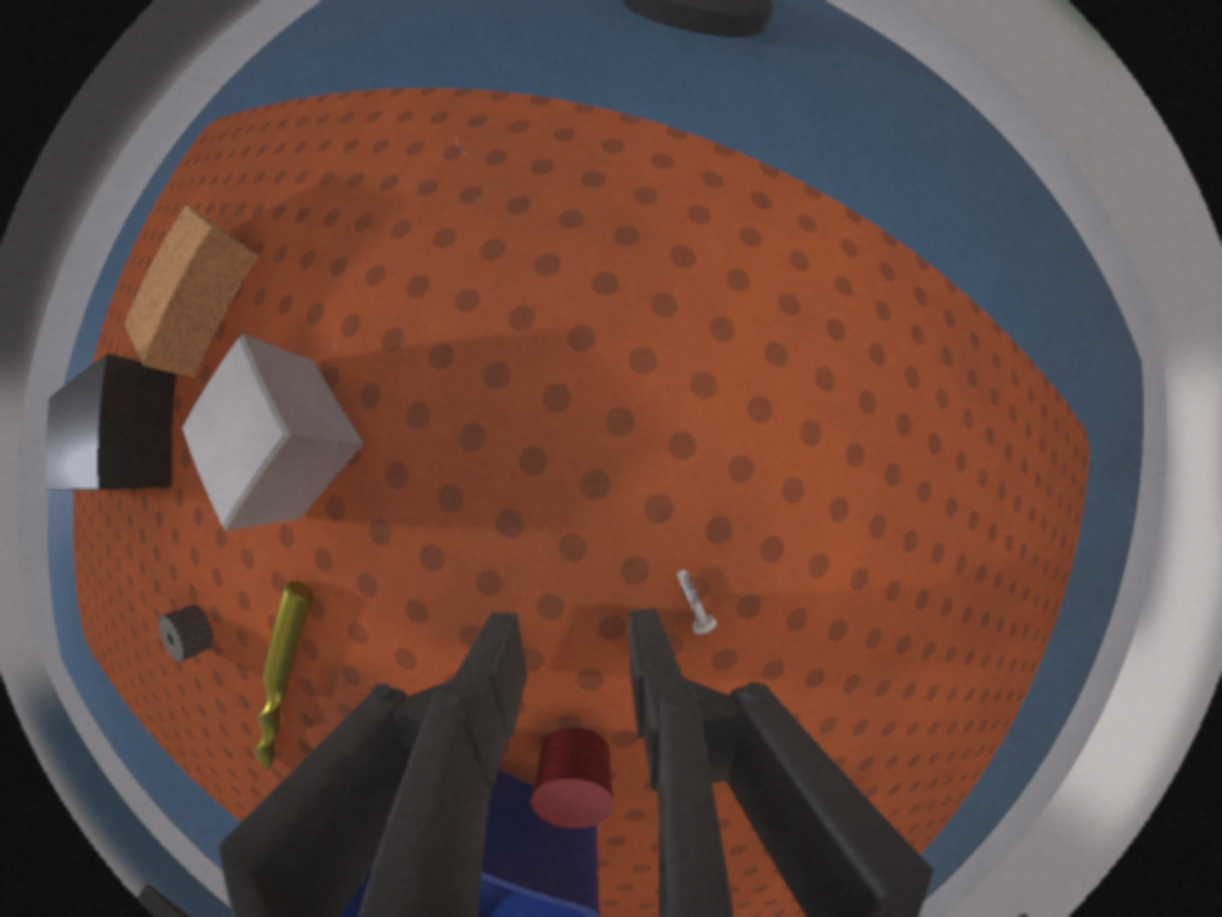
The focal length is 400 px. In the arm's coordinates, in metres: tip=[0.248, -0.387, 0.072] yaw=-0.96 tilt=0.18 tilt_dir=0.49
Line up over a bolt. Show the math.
Bolt: at (696, 607)
Going straight down, the gripper lands at: (576, 634)
Offset right in the picture: about 0.037 m
Offset up in the picture: about 0.009 m
Picture right, in the arm's axes = (cos(yaw), sin(yaw)) = (cos(-0.96), sin(-0.96)) = (0.574, -0.819)
Picture up, in the arm's axes = (-sin(yaw), cos(yaw)) = (0.819, 0.574)
Move = offset right * picture right + offset up * picture up = 0.037 * (0.574, -0.819) + 0.009 * (0.819, 0.574) = (0.029, -0.025) m
New position = tip + move = (0.248, -0.387) + (0.029, -0.025) = (0.277, -0.412) m
Distance to move = sqrt(0.029^2 + (-0.025)^2) = 0.038 m
Already lined up (within 0.02 m)? 0.038 >= 0.02, so no
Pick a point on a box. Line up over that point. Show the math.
Box: at (197, 301)
Going straight down, the gripper lands at: (576, 634)
Offset right in the picture: about -0.154 m
Offset up in the picture: about 0.123 m
Picture right, in the arm's axes = (cos(yaw), sin(yaw)) = (cos(-0.96), sin(-0.96)) = (0.574, -0.819)
Picture up, in the arm's axes = (-sin(yaw), cos(yaw)) = (0.819, 0.574)
Move = offset right * picture right + offset up * picture up = -0.154 * (0.574, -0.819) + 0.123 * (0.819, 0.574) = (0.012, 0.197) m
New position = tip + move = (0.248, -0.387) + (0.012, 0.197) = (0.260, -0.190) m
Distance to move = sqrt(0.012^2 + 0.197^2) = 0.197 m
Already lined up (within 0.02 m)? 0.197 >= 0.02, so no
